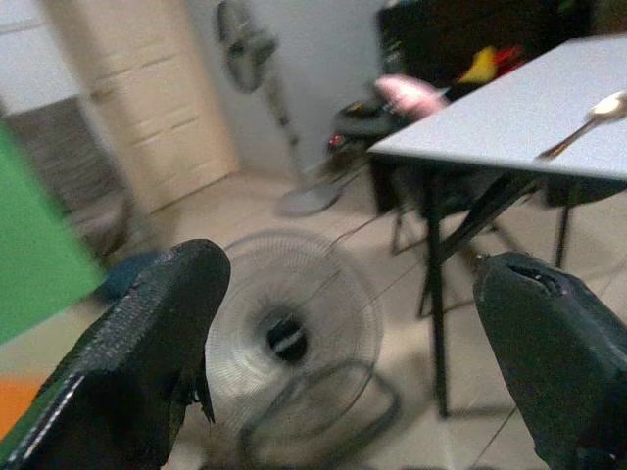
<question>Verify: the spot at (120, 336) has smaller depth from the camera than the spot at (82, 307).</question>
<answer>Yes.</answer>
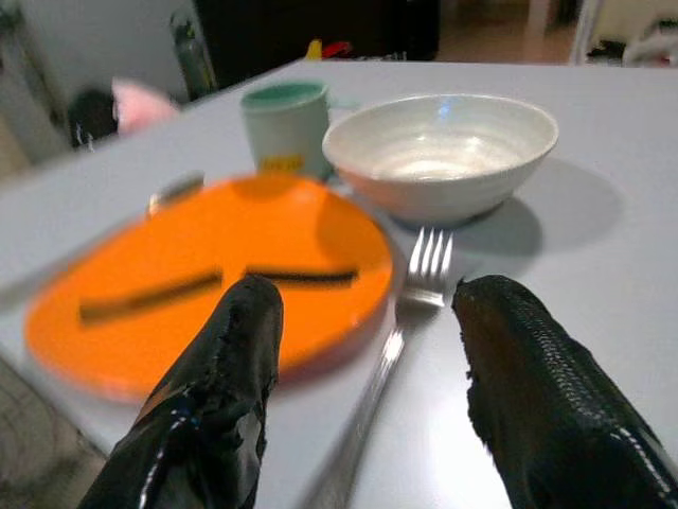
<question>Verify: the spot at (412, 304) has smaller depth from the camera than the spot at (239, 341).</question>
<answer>No.</answer>
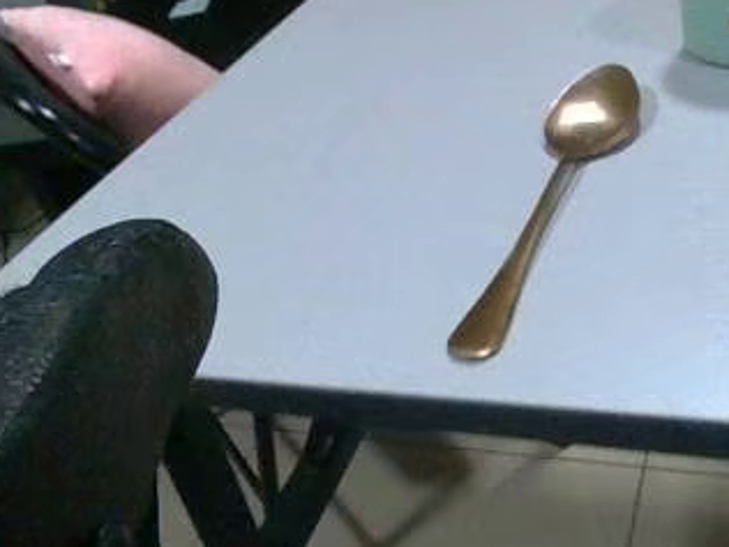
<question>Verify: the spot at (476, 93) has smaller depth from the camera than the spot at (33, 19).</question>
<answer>Yes.</answer>
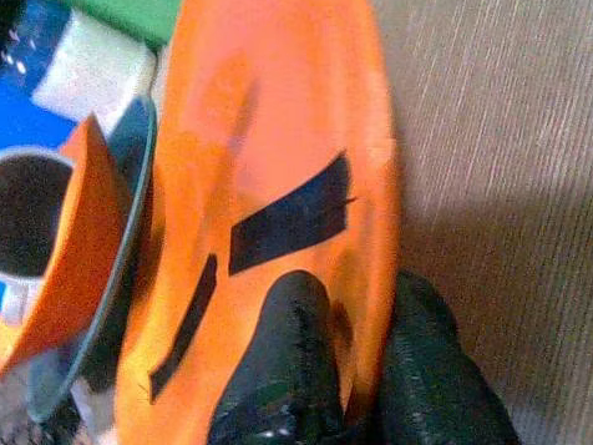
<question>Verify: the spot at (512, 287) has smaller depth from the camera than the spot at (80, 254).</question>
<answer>Yes.</answer>
